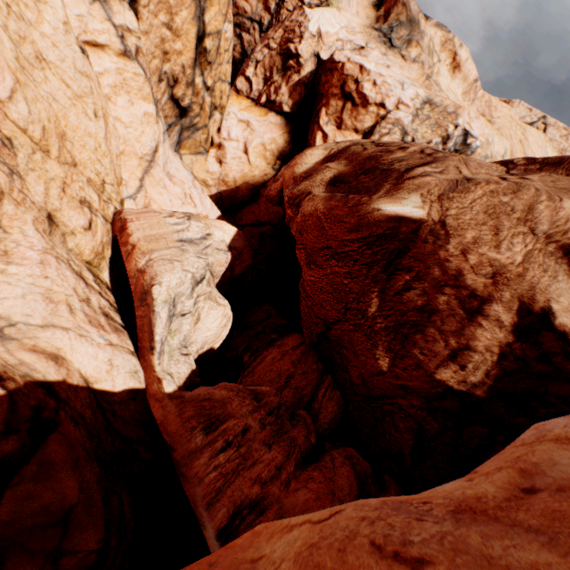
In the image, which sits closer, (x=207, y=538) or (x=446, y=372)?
(x=207, y=538)

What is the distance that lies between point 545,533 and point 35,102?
15.4 m

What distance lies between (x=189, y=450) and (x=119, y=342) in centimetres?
444

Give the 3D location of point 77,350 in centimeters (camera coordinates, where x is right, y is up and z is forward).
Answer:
(-576, -182, 793)

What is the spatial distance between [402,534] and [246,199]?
3036cm

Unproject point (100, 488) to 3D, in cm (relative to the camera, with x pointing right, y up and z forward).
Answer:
(-433, -476, 667)

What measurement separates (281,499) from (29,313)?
812cm

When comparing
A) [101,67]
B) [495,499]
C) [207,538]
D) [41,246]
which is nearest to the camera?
[495,499]

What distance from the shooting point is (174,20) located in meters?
17.8

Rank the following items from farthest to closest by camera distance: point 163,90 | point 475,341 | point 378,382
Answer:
point 163,90
point 378,382
point 475,341

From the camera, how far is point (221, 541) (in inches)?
255

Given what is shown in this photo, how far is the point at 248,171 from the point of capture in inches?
1159

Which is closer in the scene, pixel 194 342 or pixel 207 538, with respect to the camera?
pixel 207 538

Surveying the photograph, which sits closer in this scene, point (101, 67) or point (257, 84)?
point (101, 67)

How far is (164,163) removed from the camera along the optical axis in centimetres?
1708

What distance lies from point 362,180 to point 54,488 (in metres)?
14.6

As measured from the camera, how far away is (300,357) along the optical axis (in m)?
16.7

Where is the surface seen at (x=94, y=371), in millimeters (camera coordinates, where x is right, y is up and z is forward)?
(-5457, -2492, 8180)

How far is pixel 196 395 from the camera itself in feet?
29.2

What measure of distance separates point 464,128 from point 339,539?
32541 mm

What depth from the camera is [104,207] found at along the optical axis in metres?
13.1

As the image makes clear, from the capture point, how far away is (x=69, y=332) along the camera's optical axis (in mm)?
7957

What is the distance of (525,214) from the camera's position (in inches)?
369
